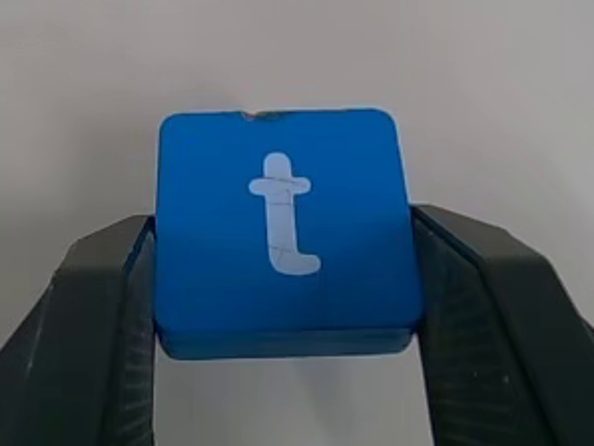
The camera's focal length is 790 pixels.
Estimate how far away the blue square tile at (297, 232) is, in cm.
9.7
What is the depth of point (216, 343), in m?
0.09
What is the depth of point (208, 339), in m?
0.09
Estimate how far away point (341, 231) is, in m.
0.10
